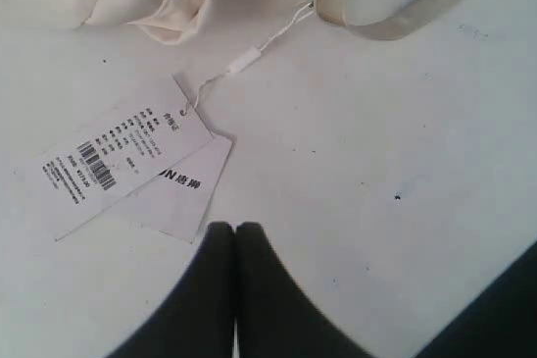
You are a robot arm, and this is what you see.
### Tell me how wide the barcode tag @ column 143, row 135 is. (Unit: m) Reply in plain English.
Measured across, the barcode tag @ column 143, row 135 comes to 0.047 meters.

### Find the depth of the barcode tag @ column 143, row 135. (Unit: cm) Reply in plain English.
The barcode tag @ column 143, row 135 appears at a camera distance of 29.1 centimeters.

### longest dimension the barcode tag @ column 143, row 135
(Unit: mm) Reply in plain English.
From one end to the other, the barcode tag @ column 143, row 135 is roughly 100 millimeters.

